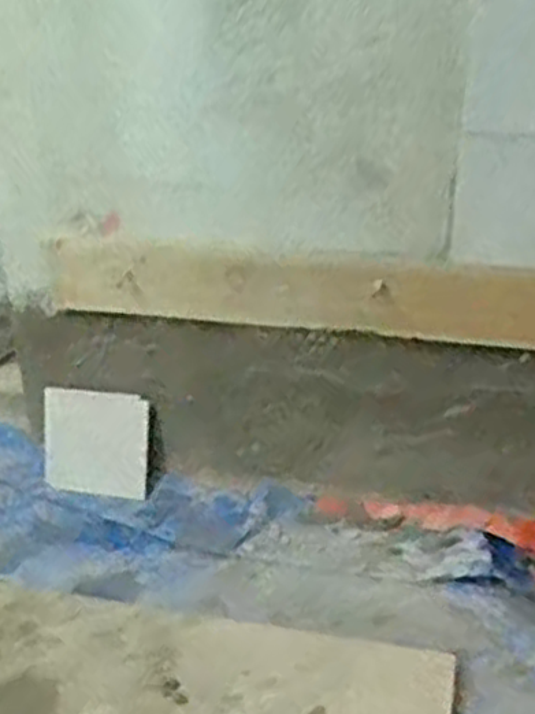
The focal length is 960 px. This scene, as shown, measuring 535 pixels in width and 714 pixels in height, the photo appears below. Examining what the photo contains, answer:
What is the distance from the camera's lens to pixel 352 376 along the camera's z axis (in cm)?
132.2

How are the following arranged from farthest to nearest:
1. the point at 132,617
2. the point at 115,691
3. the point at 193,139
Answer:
1. the point at 193,139
2. the point at 132,617
3. the point at 115,691

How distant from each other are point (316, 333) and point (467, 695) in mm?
497

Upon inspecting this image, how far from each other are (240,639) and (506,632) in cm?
33.2

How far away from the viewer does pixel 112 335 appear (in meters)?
1.386

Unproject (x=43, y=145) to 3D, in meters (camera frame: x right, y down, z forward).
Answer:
(-0.292, -0.272, 1.266)

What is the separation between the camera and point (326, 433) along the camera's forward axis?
4.501 feet

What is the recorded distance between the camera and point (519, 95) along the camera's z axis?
117.9 centimetres

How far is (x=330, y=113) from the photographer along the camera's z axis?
3.915ft

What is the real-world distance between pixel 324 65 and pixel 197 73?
17.7cm

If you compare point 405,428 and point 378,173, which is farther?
point 405,428

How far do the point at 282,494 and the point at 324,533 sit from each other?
9.4cm

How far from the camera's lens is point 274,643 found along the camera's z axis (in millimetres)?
1114

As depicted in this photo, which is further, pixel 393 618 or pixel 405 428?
pixel 405 428

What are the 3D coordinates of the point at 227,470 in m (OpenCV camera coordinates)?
(-0.059, 0.170, 1.425)

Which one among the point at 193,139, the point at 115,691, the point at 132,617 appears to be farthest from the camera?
the point at 193,139

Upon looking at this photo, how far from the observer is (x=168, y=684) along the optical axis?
1.041 m

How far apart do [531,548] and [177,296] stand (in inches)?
23.01

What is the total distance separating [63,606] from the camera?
3.926 feet

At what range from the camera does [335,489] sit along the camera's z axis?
140.7cm

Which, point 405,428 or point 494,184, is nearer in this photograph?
point 494,184

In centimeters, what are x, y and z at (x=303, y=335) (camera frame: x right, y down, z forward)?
(4.7, -2.8, 130.4)

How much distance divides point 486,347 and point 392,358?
12.2 cm
